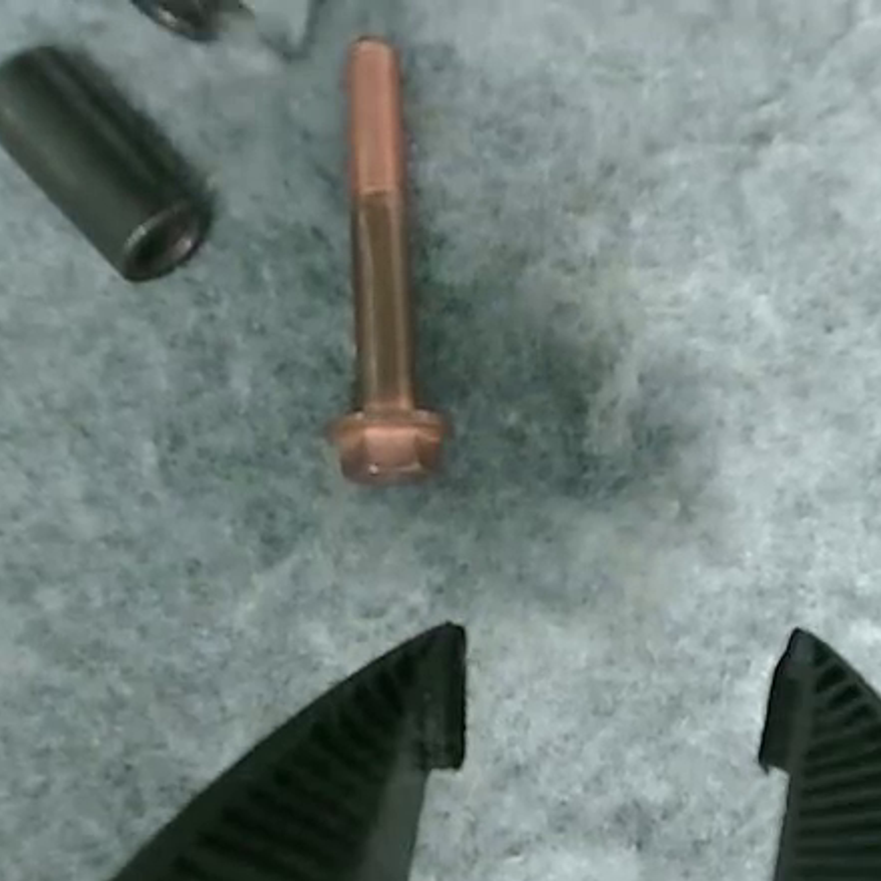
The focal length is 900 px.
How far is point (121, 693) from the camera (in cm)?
14.7
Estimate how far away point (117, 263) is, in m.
0.144
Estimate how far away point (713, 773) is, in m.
0.156
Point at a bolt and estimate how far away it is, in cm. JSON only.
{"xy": [376, 263], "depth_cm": 14.7}
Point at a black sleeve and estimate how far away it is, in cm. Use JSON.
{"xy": [93, 131], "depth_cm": 14.2}
